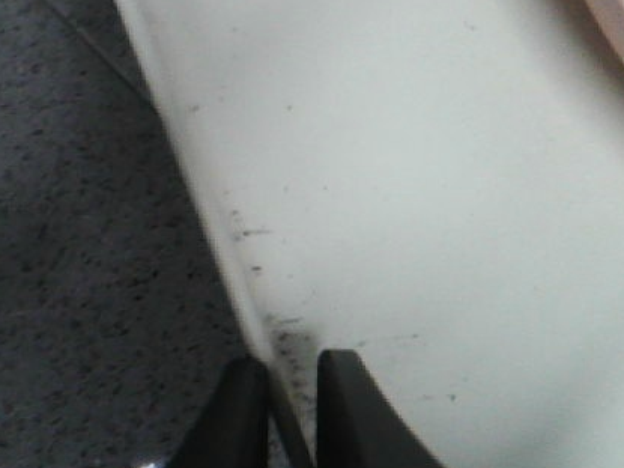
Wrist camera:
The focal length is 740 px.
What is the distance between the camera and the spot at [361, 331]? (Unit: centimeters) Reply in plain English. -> Relative to the camera, the spot at [361, 331] sits at a depth of 14.5cm.
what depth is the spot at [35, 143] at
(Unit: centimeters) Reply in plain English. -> The spot at [35, 143] has a depth from the camera of 20.3cm.
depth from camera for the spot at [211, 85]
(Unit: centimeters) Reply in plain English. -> The spot at [211, 85] has a depth from the camera of 14.1cm.
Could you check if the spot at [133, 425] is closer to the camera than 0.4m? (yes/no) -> yes
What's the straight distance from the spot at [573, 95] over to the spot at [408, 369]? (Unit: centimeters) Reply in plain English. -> A string stretched from the spot at [573, 95] to the spot at [408, 369] would measure 7.0cm.
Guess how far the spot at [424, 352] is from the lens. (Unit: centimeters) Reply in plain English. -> Measured from the camera, the spot at [424, 352] is 14.9cm away.
